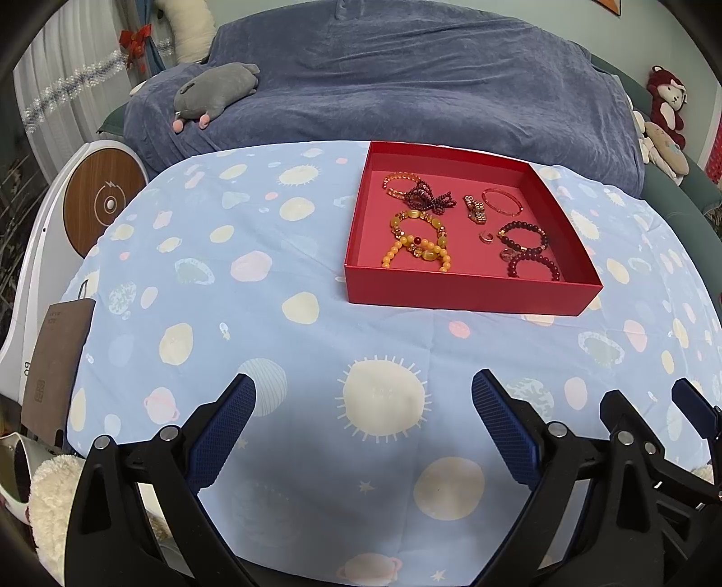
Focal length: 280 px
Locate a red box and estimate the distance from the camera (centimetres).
column 469, row 293, 21 cm
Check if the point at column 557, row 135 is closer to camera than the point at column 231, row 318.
No
